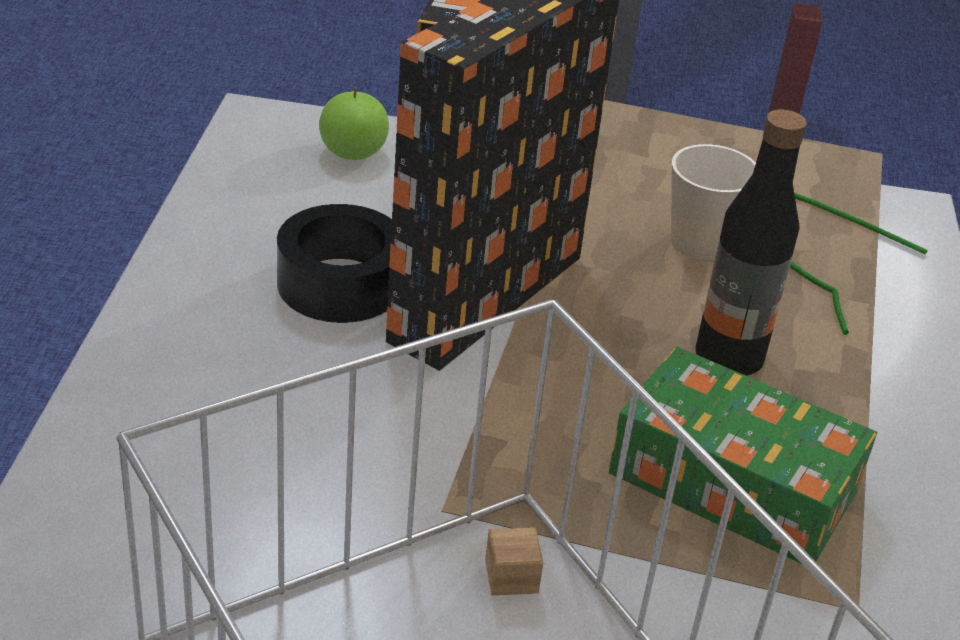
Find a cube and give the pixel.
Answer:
(513, 561)

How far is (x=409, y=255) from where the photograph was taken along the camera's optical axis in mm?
1135

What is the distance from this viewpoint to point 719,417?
106.6 centimetres

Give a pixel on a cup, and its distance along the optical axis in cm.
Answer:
(703,203), 129.1 cm

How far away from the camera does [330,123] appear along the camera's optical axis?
139.2 centimetres

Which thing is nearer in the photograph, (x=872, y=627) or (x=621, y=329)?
(x=872, y=627)

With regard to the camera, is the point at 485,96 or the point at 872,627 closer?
the point at 872,627

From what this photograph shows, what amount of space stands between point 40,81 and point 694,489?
2.491 meters

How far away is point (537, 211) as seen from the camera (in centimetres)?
120.6

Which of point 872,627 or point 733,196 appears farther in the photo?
point 733,196

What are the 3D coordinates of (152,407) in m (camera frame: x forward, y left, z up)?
(1.120, 0.256, -0.068)

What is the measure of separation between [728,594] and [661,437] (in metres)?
0.122

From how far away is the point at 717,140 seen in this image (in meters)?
1.516

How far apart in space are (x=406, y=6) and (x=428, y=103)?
2.656m

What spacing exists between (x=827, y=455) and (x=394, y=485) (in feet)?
1.049

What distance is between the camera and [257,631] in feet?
3.134

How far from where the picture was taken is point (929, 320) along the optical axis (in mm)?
1294

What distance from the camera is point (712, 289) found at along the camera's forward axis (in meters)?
1.179

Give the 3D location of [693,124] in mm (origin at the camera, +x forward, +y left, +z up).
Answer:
(1539, -230, 210)
